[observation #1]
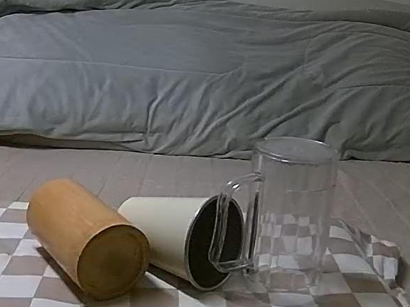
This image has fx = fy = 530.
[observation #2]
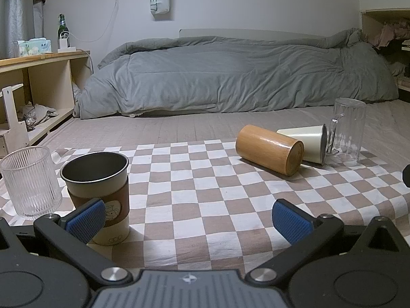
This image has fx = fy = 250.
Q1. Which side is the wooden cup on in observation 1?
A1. left

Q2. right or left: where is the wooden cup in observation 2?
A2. right

